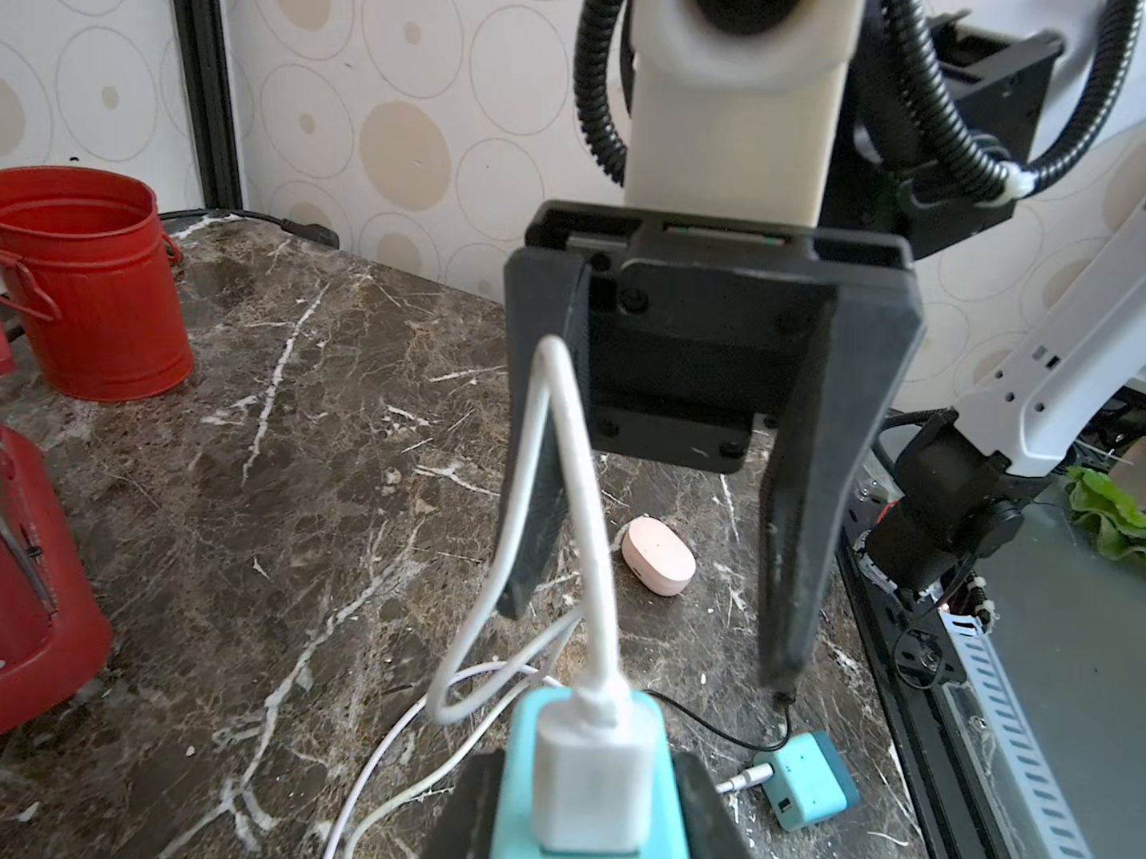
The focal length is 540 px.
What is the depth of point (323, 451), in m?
0.408
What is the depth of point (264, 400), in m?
0.427
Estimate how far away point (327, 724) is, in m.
0.284
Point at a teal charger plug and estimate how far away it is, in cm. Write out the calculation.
Location: (810, 789)
Opposite edges: (767, 797), (843, 762)
Apparent span = sqrt((843 - 767)^2 + (797 - 762)^2) = 84 px
Real span: about 5.0 cm
Distance = focal length * real span / apparent span = 540 * 5.0 / 84 = 32.1 cm
